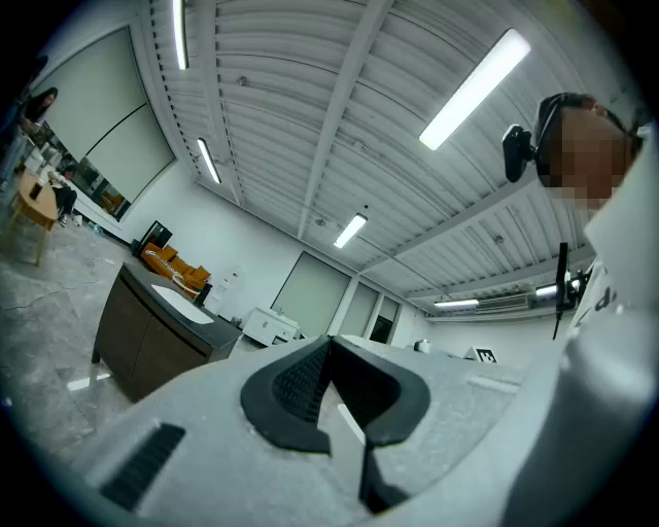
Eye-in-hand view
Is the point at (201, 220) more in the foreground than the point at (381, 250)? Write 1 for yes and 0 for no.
0
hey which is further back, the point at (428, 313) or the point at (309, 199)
The point at (428, 313).
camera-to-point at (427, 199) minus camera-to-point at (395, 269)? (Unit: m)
-1.87 m.
